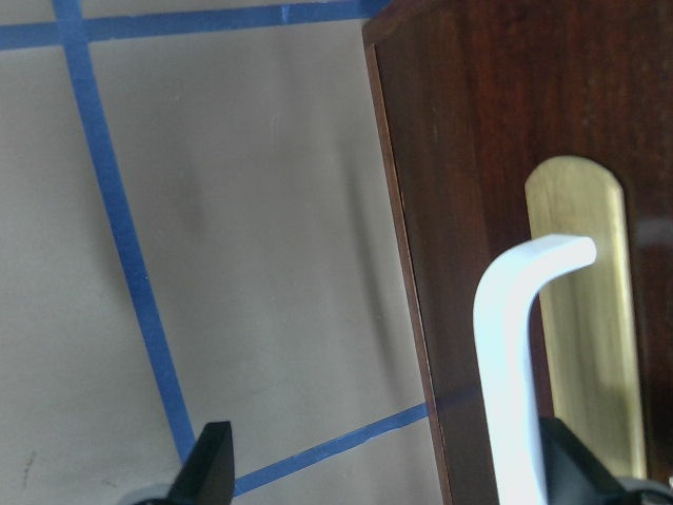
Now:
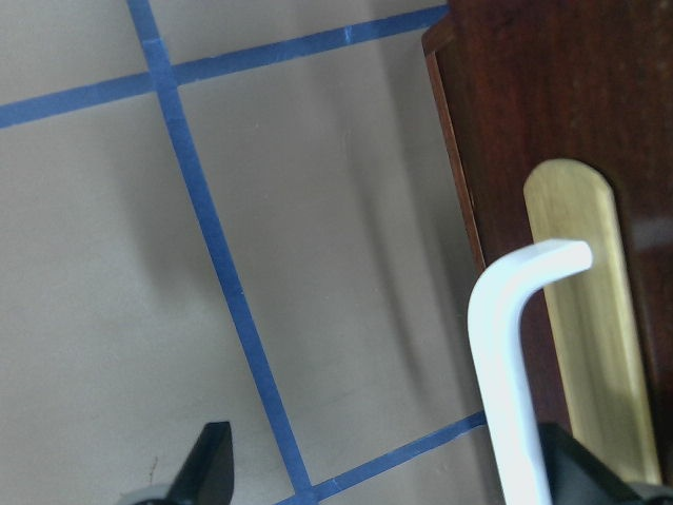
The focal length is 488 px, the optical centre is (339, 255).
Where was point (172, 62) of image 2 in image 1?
[84, 16]
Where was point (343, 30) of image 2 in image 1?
[280, 7]
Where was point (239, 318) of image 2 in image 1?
[141, 305]
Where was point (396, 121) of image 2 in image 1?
[329, 111]
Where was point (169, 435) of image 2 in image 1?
[50, 429]
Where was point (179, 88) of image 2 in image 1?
[90, 45]
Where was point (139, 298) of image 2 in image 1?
[25, 275]
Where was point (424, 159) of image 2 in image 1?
[355, 153]
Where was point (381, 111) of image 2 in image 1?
[314, 98]
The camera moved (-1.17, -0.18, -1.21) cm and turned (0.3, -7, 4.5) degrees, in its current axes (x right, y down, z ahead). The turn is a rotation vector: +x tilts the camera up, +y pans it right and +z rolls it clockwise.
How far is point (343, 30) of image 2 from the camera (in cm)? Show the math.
In image 1: (280, 7)
Lens distortion: small
Without the rotation = (280, 7) rotated by (-0.3, 7, -4.5) degrees = (321, 16)
Parallax in x = 321 - 343 = -22 px
Pixels from centre = 321 - 339 = -18 px
Depth = (focal length * move right - pixels from centre * move ahead) / parallax = (488 * (-1.17) - (-18) * (-1.21)) / (-22) = (-570.96 - 21.78) / (-22) = -592.74 / (-22) = 26.9 cm
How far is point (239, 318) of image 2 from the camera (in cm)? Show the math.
In image 1: (141, 305)
Lens distortion: small
Without the rotation = (141, 305) rotated by (-0.3, 7, -4.5) degrees = (212, 318)
Parallax in x = 212 - 239 = -27 px
Pixels from centre = 212 - 339 = -127 px
Depth = (focal length * move right - pixels from centre * move ahead) / parallax = (488 * (-1.17) - (-127) * (-1.21)) / (-27) = (-570.96 - 153.67) / (-27) = -724.63 / (-27) = 26.8 cm
